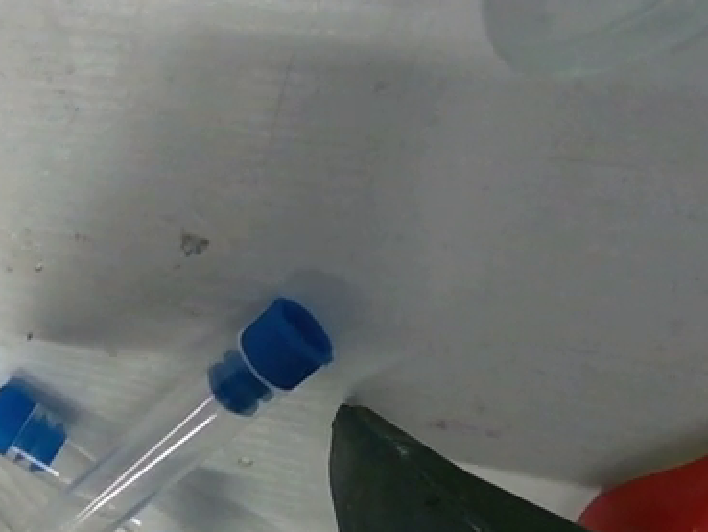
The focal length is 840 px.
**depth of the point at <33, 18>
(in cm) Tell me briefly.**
The camera is separated from the point at <33, 18> by 11.9cm.

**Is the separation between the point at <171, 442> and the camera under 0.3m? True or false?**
true

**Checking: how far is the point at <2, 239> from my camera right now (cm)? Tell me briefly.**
From where the picture was taken, the point at <2, 239> is about 14.2cm away.

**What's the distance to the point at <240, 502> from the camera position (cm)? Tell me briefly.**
The point at <240, 502> lies at roughly 16.9cm from the camera.

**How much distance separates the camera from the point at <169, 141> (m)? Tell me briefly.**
From the lens, the point at <169, 141> is about 0.127m away.

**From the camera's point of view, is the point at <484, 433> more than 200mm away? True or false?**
false

